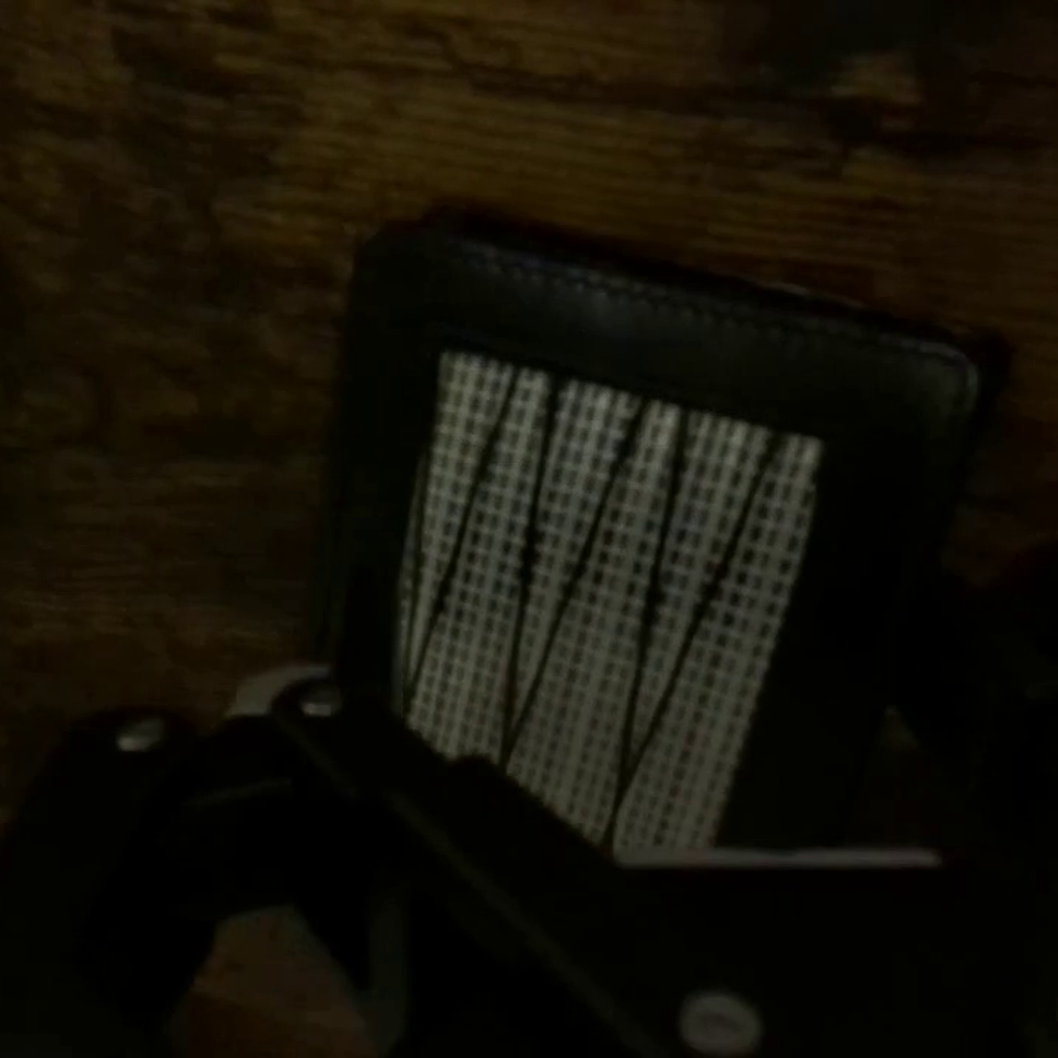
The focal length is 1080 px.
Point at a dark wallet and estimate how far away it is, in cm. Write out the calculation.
Location: (647, 460)
Opposite edges: (331, 486), (899, 619)
Size in pixels = sqrt((899 - 331)**2 + (619 - 486)**2) = 583 px
Physical size ~ 8.8 cm
Depth = focal length * physical size / size in pixels = 1080 * 8.8 / 583 = 16.3 cm
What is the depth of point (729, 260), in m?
0.17
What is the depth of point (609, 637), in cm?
16.7
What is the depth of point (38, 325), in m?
0.20
